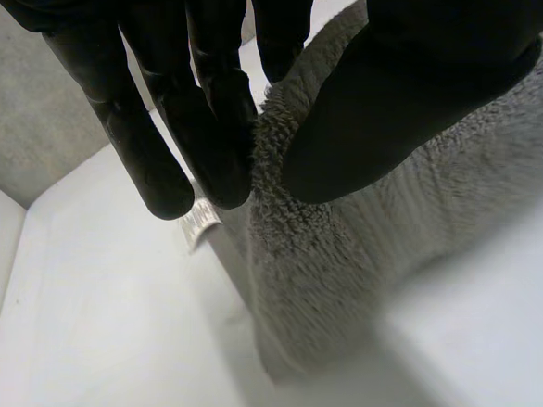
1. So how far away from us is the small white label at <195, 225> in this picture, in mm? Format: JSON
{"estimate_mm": 370}
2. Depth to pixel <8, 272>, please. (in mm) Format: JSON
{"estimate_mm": 500}
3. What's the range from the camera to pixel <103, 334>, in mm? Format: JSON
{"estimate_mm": 322}
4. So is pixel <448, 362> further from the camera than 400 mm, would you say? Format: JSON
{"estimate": false}
